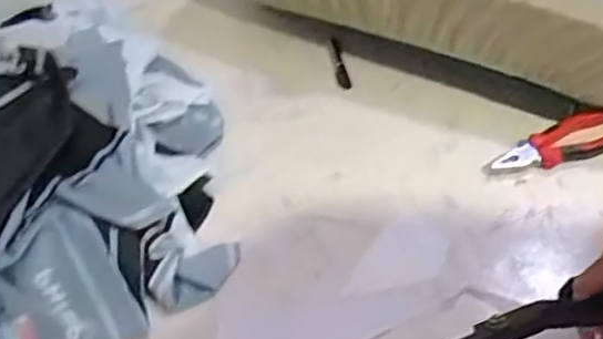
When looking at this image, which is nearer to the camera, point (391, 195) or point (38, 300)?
point (38, 300)

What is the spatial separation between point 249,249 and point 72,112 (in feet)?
0.858

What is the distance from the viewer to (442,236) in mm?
680

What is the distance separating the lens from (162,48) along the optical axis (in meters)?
0.892

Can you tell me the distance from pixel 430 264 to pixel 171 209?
26.3 cm

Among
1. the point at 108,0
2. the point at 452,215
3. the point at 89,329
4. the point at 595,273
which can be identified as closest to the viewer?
the point at 595,273

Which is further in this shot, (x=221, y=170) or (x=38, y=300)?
(x=221, y=170)

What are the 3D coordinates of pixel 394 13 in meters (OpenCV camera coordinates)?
(0.109, -0.183, 0.785)

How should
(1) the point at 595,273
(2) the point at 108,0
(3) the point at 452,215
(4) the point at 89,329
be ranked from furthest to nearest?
1. (2) the point at 108,0
2. (3) the point at 452,215
3. (4) the point at 89,329
4. (1) the point at 595,273

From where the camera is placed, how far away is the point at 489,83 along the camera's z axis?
0.783 meters

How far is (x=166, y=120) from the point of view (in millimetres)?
790

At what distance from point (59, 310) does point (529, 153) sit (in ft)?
1.628

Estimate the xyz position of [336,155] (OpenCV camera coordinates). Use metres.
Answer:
(0.039, -0.016, 0.758)

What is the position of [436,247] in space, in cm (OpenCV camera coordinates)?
(13.3, 7.7, 67.0)

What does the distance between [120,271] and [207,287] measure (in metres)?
0.084

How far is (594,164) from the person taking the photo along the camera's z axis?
2.405 ft

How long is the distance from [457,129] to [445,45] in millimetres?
99

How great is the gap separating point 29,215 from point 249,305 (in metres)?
0.230

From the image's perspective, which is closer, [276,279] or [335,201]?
[276,279]

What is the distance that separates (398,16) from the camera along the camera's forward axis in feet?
2.575

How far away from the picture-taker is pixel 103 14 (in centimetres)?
91.5

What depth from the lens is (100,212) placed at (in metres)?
0.679

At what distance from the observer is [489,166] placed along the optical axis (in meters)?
0.732
